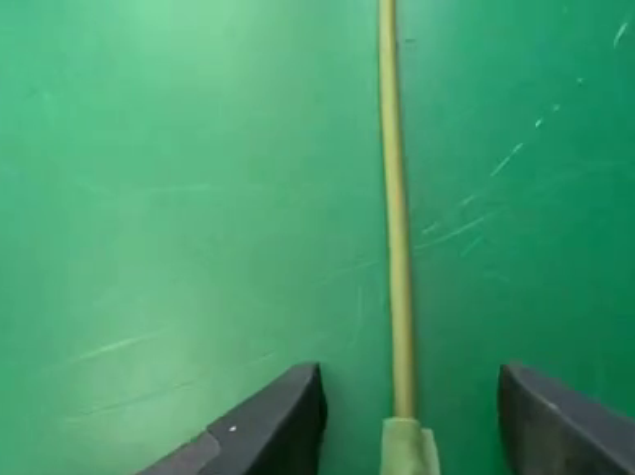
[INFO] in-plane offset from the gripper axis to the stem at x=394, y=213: 0.1 in to the left, then 1.3 in up
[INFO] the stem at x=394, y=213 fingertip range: 1.5 in
